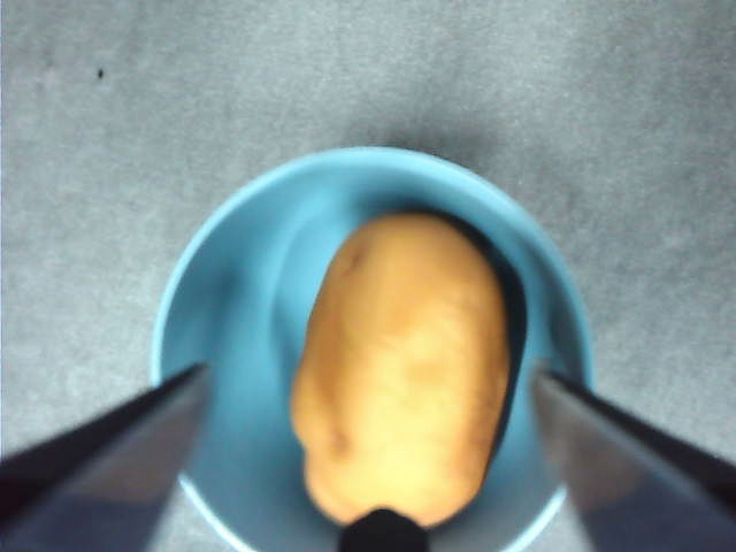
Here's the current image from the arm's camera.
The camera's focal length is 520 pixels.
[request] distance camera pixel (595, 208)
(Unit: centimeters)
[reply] 18.4 centimeters, roughly.
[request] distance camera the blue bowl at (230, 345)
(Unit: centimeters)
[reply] 17.7 centimeters, roughly.
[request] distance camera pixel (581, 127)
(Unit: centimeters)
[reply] 18.4 centimeters, roughly.
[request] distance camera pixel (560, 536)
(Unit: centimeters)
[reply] 18.9 centimeters, roughly.
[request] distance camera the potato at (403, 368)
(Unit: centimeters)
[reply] 13.4 centimeters, roughly.
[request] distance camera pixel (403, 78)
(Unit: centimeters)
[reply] 19.3 centimeters, roughly.
